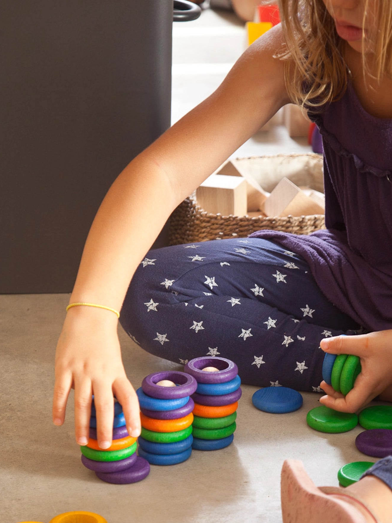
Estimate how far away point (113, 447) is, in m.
1.302
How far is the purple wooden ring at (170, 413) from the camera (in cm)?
132.9
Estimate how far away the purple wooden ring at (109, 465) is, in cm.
131.5
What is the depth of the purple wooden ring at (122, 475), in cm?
132.2
